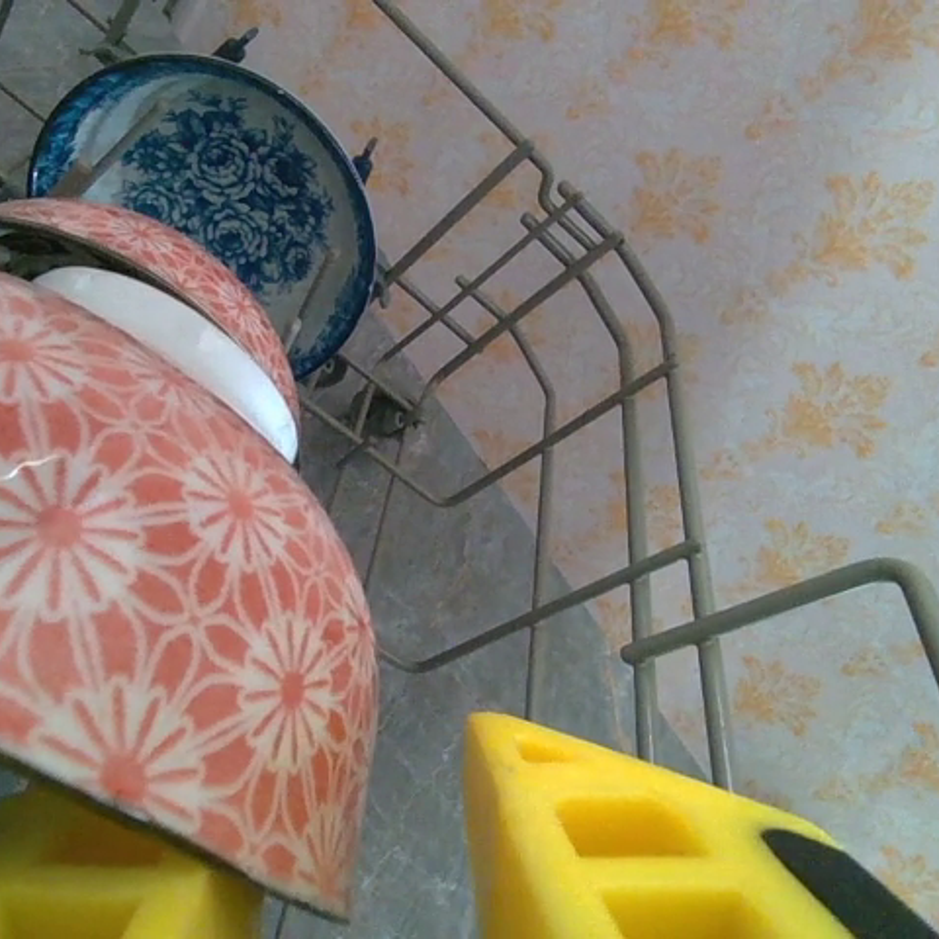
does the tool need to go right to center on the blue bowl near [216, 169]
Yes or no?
No
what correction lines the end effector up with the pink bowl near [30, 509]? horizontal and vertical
Left 1.0 inches, then up 1.7 inches
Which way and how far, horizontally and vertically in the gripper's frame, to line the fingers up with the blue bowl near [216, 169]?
Left 2.3 inches, then up 1.8 inches
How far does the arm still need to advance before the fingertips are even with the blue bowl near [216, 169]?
Roughly 9.2 inches
